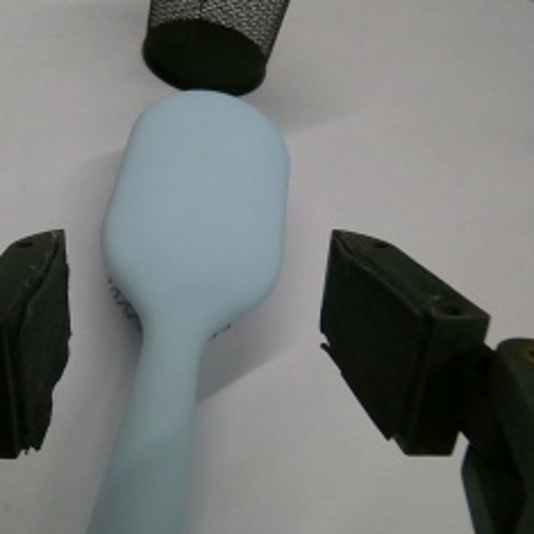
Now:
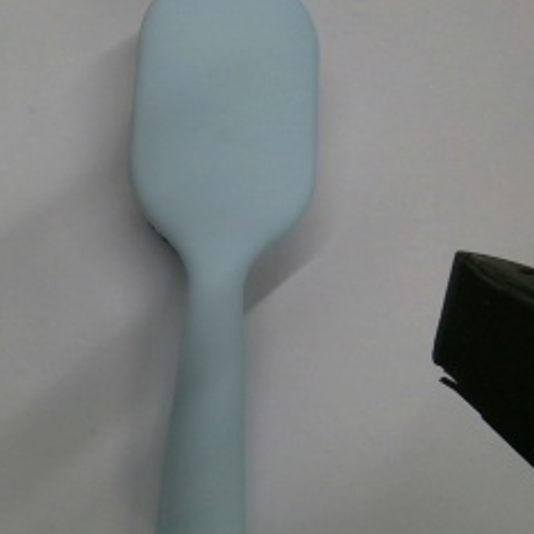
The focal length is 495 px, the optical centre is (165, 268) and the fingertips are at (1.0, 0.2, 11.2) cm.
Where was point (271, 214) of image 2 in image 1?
[234, 287]
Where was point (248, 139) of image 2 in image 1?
[220, 217]
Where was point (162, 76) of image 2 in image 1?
[146, 158]
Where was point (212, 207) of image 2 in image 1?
[178, 272]
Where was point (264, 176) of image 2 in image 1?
[232, 251]
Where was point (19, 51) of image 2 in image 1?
[21, 143]
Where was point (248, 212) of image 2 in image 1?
[213, 281]
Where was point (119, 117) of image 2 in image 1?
[102, 206]
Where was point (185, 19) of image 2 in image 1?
[173, 120]
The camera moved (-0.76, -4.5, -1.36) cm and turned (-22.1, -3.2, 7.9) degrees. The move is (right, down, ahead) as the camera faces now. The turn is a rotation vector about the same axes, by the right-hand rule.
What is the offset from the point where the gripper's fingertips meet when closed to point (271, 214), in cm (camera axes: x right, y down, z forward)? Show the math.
Same point in image 1: (234, 287)
Lens distortion: small
Without the rotation = (234, 287) rotated by (22.1, 3.2, -7.9) degrees = (256, 76)
Disparity in y = 76 − 214 = -138 px
Pixels from centre = 76 − 268 = -192 px
Depth = (focal length × move down − pixels from centre × move ahead) ÷ disparity = (495 × (-4.5) − (-192) × (-1.36)) ÷ (-138) = (-2227.5 − 261.12) ÷ (-138) = -2488.62 ÷ (-138) = 18.0 cm
Right of the camera = (x − centre x) × depth ÷ focal length = (271 − 165) × 18.0 ÷ 495 = 3.9 cm
Down from the camera = (y − centre y) × depth ÷ focal length = (214 − 268) × 18.0 ÷ 495 = -2.0 cm
From the fingertips = (right, down, depth) − fingertips = (3.9, -2.0, 18.0) − (1.0, 0.2, 11.2) = (2.9, -2.2, 6.8) cm
Between the fingers? no
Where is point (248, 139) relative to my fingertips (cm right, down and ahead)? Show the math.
Same point in image 1: (220, 217)
Lens distortion: small
Without the rotation = (220, 217) rotated by (22.1, 3.2, -7.9) degrees = (234, -6)
Disparity in y = -6 − 139 = -145 px
Pixels from centre = -6 − 268 = -274 px
Depth = (focal length × move down − pixels from centre × move ahead) ÷ disparity = (495 × (-4.5) − (-274) × (-1.36)) ÷ (-145) = (-2227.5 − 372.64) ÷ (-145) = -2600.14 ÷ (-145) = 17.9 cm
Right of the camera = (x − centre x) × depth ÷ focal length = (248 − 165) × 17.9 ÷ 495 = 3.0 cm
Down from the camera = (y − centre y) × depth ÷ focal length = (139 − 268) × 17.9 ÷ 495 = -4.7 cm
From the fingertips = (right, down, depth) − fingertips = (3.0, -4.7, 17.9) − (1.0, 0.2, 11.2) = (2.0, -4.9, 6.7) cm
Between the fingers? no
